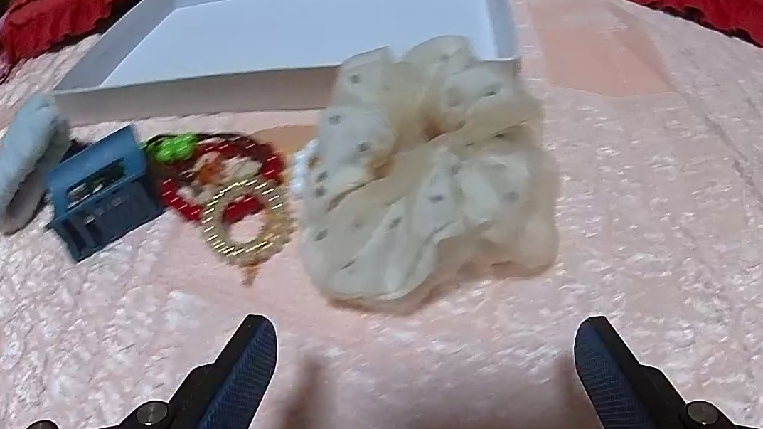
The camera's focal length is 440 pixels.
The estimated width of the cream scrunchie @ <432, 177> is 10 cm.
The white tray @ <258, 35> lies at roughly 32 cm from the camera.
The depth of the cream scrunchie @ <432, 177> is 15 cm.
